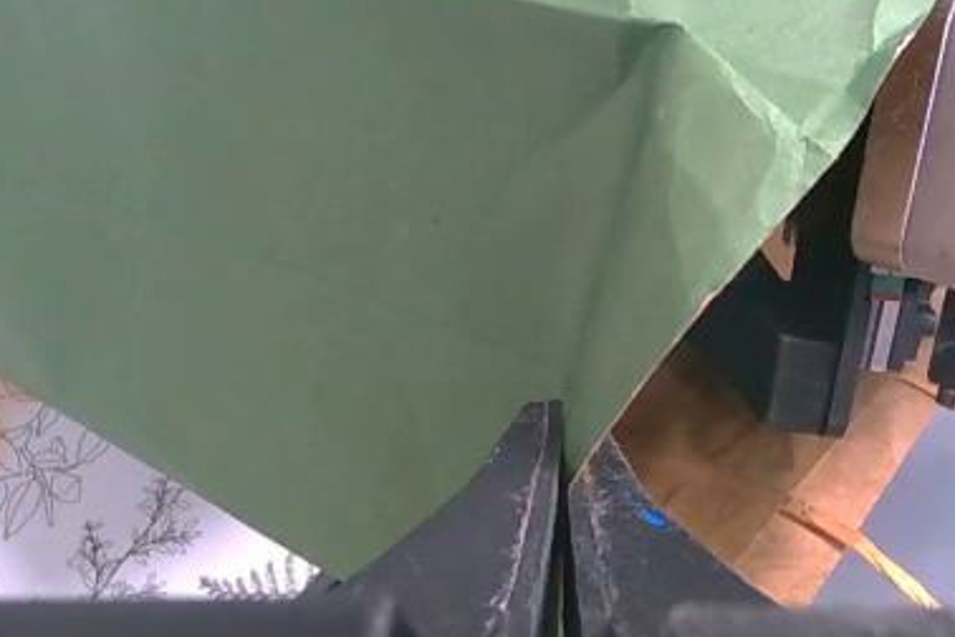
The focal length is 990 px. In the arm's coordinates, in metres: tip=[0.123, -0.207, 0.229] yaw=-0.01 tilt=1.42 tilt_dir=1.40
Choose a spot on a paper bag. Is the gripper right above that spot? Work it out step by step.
Paper bag: at (301, 142)
Where the gripper would land: (36, 601)
Error right in the picture ≈ -0.043 m (measured in the arm's xy plane; from this camera angle, the point appears right of the landing spot)
Error up in the picture ≈ 0.036 m
Picture right, in the arm's axes = (cos(yaw), sin(yaw)) = (cos(-0.01), sin(-0.01)) = (1.000, -0.010)
Picture up, in the arm's axes = (-sin(yaw), cos(yaw)) = (0.010, 1.000)
Move = error right × picture right + error up × picture up = -0.043 × (1.000, -0.010) + 0.036 × (0.010, 1.000) = (-0.043, 0.036) m
Goal = tip + move = (0.123, -0.207) + (-0.043, 0.036) = (0.080, -0.171) m
Distance to move = √((-0.043)² + 0.036²) = 0.056 m
Lined up (within 0.02 m)? 0.056 ≥ 0.02, so no
